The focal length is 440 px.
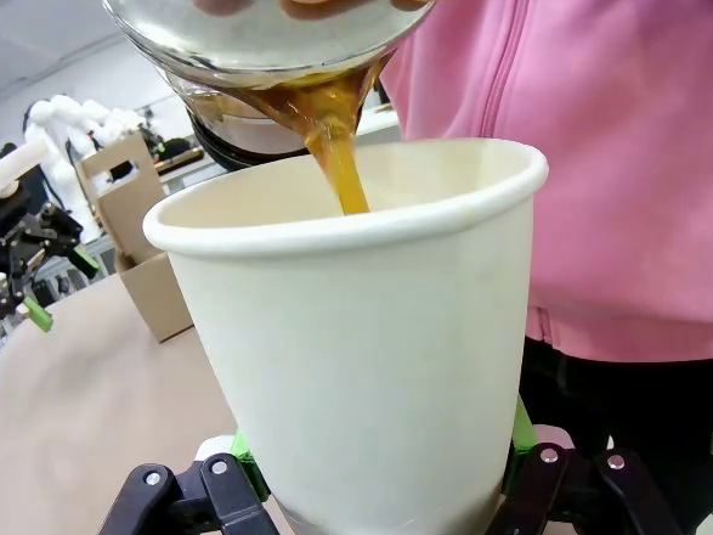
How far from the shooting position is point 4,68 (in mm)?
3495

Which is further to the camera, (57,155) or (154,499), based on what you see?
(57,155)

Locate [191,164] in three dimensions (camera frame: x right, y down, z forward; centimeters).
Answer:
(-76.6, -48.0, 192.5)

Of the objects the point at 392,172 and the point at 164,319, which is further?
the point at 164,319

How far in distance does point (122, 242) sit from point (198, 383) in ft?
0.77

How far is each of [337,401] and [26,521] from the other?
37.8 centimetres

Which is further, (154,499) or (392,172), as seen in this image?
(392,172)

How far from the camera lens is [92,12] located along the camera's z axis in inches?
136.72

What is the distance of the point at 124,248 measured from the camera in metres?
0.50

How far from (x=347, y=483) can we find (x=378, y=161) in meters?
0.09

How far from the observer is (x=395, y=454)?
0.07 metres

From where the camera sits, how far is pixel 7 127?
4395 millimetres

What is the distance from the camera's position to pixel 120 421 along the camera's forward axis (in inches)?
13.82

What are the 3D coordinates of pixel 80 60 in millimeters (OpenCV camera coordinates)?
(-3623, -2758, 4577)

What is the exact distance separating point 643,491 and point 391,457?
2.23 inches

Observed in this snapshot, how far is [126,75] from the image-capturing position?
4901 millimetres

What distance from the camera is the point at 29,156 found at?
0.33 metres
